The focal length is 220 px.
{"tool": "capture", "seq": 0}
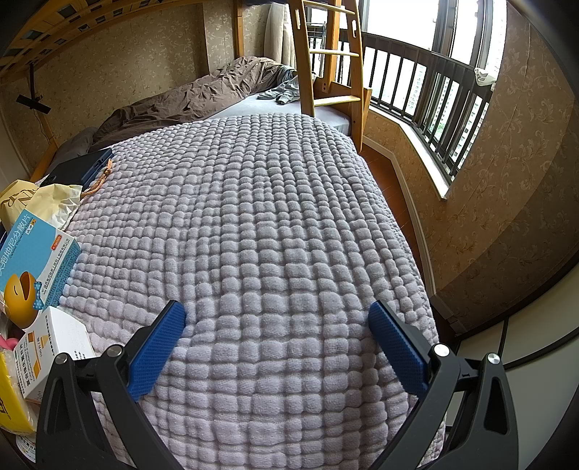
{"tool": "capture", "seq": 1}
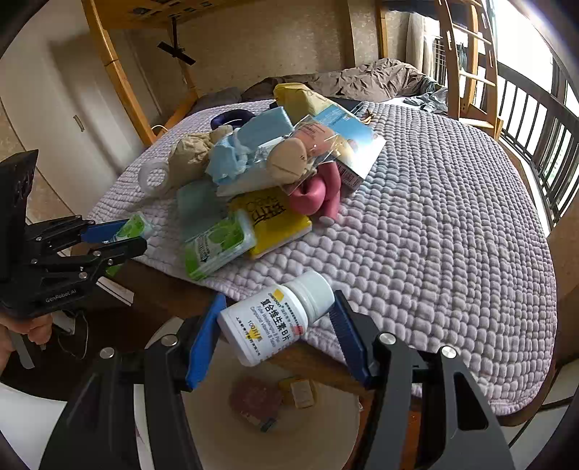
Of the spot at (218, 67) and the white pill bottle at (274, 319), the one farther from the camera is the spot at (218, 67).
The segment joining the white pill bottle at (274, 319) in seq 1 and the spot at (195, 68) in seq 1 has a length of 2.65 m.
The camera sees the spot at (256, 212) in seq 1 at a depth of 0.20 m.
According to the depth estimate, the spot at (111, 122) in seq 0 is 1.20 m from the camera.
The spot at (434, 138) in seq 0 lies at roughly 1.23 m from the camera.
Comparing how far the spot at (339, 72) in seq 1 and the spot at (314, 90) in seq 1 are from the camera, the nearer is the spot at (314, 90) in seq 1.
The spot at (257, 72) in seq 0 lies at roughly 1.55 m from the camera.
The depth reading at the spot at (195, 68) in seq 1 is 1.71 m.
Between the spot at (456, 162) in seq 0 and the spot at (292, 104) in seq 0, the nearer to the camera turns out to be the spot at (456, 162) in seq 0.
